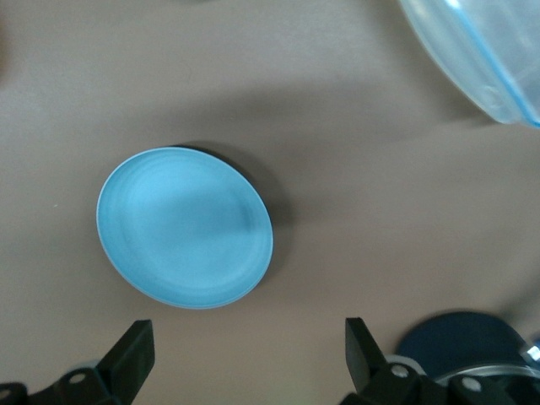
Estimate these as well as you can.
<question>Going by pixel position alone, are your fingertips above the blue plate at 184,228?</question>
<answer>No</answer>
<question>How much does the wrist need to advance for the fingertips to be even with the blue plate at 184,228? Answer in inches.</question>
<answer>~8.7 in</answer>
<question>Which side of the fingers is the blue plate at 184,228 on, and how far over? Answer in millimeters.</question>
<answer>Left by 90 mm</answer>
